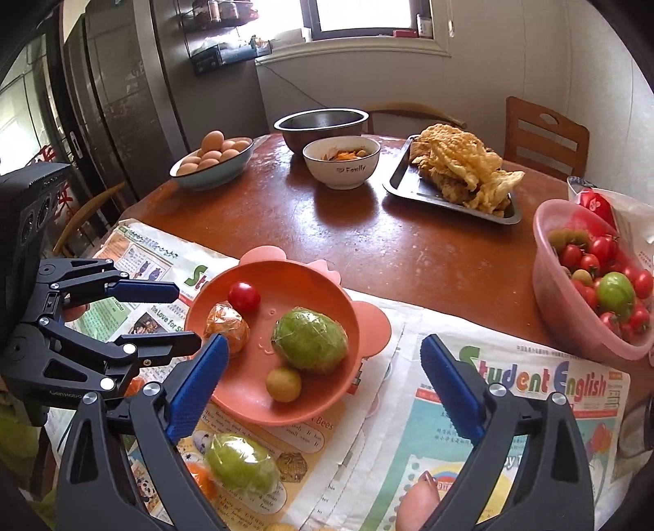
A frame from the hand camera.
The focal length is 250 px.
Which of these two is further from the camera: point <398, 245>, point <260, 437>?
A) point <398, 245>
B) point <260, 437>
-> A
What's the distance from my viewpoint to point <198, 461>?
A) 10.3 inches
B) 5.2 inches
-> B
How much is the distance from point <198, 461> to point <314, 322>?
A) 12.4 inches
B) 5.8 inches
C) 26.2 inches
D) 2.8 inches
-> B
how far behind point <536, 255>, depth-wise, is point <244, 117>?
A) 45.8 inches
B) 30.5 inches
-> B
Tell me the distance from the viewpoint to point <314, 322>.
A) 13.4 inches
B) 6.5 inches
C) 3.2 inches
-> B
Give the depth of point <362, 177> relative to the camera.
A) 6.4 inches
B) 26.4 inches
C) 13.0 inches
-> C
